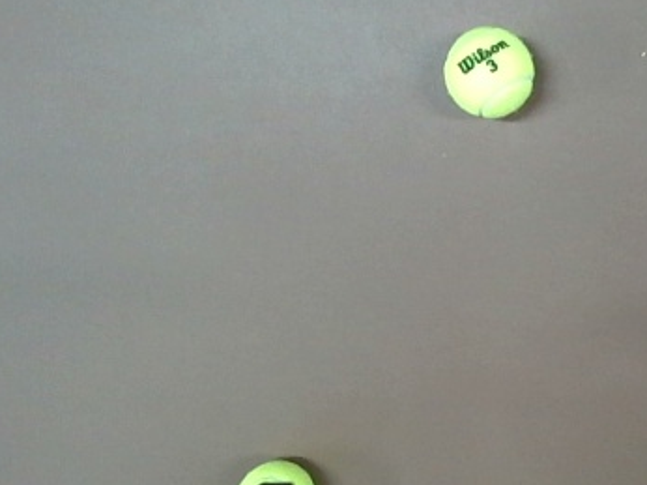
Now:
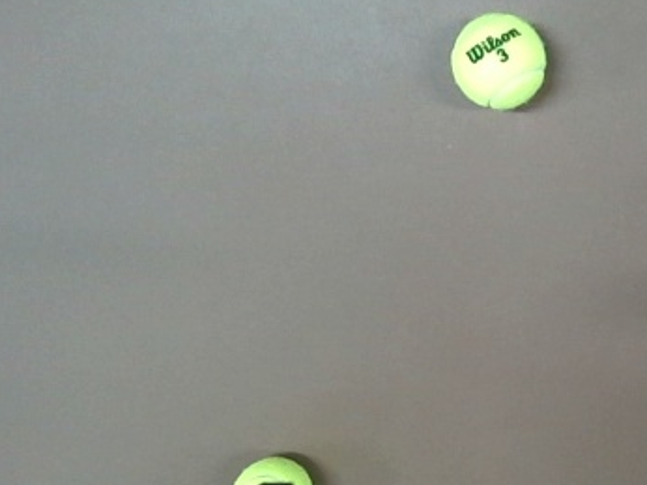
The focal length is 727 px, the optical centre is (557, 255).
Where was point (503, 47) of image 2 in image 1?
[493, 58]
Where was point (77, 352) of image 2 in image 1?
[87, 361]
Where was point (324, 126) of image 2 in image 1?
[324, 138]
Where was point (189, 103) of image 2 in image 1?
[196, 118]
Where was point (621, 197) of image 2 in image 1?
[609, 201]
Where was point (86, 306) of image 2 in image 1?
[97, 315]
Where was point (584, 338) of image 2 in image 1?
[576, 338]
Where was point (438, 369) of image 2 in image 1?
[436, 371]
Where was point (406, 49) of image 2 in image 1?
[402, 63]
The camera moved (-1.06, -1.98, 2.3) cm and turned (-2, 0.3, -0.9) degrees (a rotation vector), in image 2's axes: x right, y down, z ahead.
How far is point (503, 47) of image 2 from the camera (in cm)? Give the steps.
In image 1: (493, 58)
Lens distortion: small
Without the rotation = (493, 58) rotated by (2, -0.3, 0.9) degrees = (492, 29)
Disparity in y = 29 - 47 = -18 px
Pixels from centre = 29 - 255 = -226 px
Depth = (focal length × move down - pixels from centre × move ahead) / disparity = (727 × (-1.98) - (-226) × 2.3) / (-18) = (-1439.46 - (-519.8)) / (-18) = -919.66 / (-18) = 51.1 cm
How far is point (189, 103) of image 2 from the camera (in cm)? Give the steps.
In image 1: (196, 118)
Lens distortion: small
Without the rotation = (196, 118) rotated by (2, -0.3, 0.9) degrees = (191, 85)
Disparity in y = 85 - 103 = -18 px
Pixels from centre = 85 - 255 = -170 px
Depth = (focal length × move down - pixels from centre × move ahead) / disparity = (727 × (-1.98) - (-170) × 2.3) / (-18) = (-1439.46 - (-391)) / (-18) = -1048.46 / (-18) = 58.2 cm
